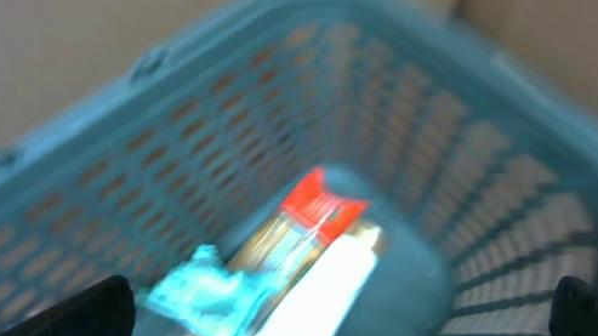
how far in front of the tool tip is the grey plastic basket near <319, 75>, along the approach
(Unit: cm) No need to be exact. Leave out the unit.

29

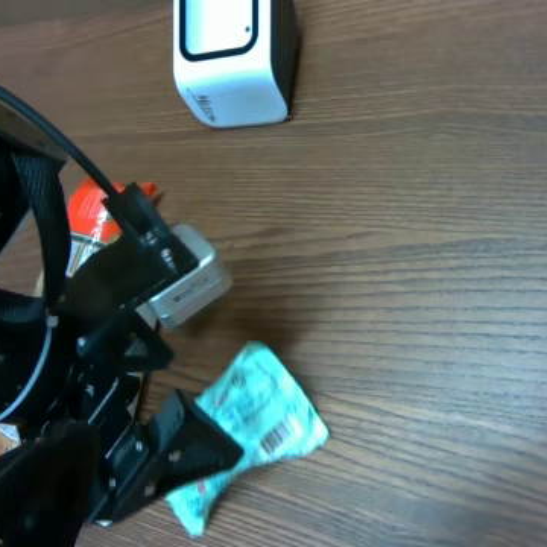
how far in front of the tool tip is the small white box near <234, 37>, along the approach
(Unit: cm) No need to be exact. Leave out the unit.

35

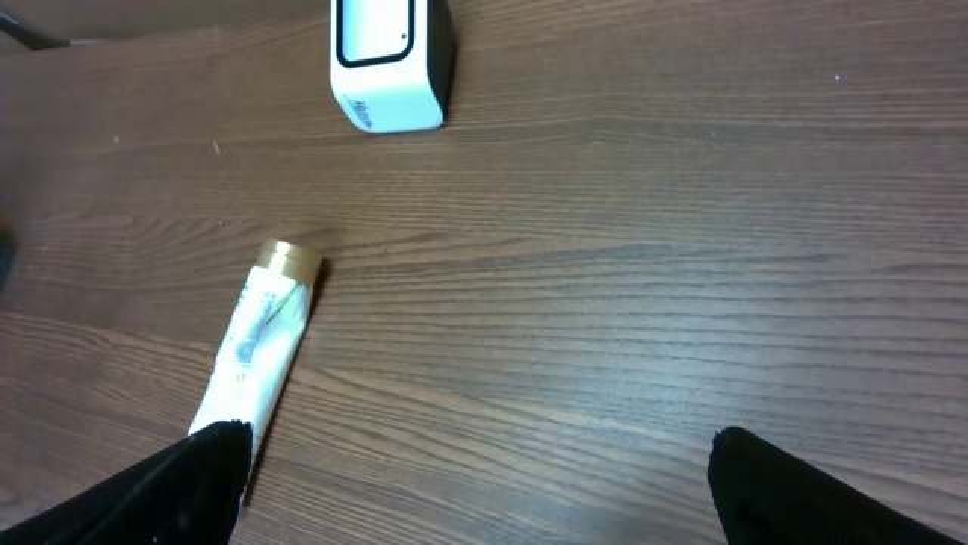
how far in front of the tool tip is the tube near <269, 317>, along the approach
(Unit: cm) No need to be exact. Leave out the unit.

25

